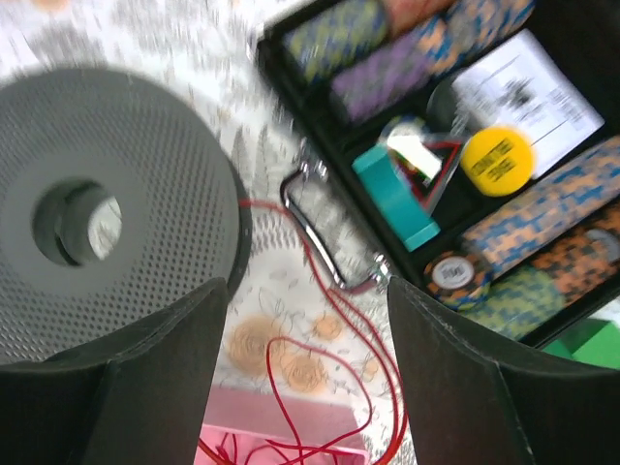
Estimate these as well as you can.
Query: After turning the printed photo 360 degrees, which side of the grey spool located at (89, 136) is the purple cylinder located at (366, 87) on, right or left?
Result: right
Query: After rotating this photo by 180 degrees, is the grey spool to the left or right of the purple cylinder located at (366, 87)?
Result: right
